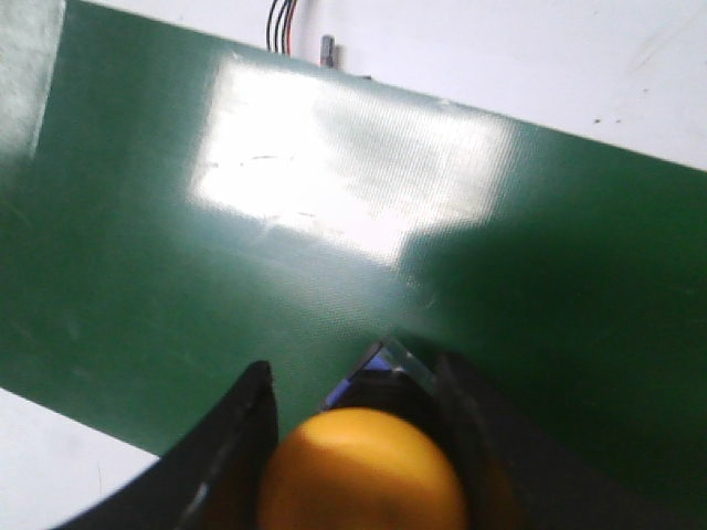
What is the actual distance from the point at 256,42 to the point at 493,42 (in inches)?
4.32

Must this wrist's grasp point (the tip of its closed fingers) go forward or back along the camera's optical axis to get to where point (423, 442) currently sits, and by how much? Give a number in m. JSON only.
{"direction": "back", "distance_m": 0.023}

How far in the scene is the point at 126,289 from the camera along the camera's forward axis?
200 millimetres

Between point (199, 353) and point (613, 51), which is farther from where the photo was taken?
point (613, 51)

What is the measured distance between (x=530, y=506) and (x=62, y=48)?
0.714 ft

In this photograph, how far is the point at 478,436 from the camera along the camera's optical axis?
0.08 meters

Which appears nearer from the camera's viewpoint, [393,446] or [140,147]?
[393,446]

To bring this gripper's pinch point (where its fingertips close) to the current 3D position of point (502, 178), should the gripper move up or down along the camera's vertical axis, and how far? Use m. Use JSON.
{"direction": "up", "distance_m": 0.055}

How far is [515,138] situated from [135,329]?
5.81 inches

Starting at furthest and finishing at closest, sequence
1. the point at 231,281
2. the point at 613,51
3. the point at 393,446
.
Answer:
the point at 613,51
the point at 231,281
the point at 393,446

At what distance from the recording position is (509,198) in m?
0.17

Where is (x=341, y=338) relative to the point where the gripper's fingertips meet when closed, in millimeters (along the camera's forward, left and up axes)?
(68, 6, 3)

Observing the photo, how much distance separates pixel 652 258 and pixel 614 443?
0.06 metres

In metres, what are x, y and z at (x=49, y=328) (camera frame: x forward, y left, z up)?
(0.206, 0.113, -0.029)

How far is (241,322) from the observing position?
7.53 inches

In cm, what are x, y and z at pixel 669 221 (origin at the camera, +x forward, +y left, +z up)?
(16.4, -9.6, 0.9)

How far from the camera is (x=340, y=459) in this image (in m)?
0.09

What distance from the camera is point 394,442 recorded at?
90mm

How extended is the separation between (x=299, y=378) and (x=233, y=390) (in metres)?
0.09

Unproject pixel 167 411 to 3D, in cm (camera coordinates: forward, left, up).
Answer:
(19.7, 6.6, -5.7)

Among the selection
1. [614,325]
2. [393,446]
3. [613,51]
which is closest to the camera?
[393,446]

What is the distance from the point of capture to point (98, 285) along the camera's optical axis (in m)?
0.20

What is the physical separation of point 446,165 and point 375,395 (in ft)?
0.28

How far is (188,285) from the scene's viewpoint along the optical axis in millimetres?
195

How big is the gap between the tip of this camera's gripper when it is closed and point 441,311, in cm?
6.8

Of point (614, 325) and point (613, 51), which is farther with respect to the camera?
point (613, 51)

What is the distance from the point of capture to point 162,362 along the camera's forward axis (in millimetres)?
197
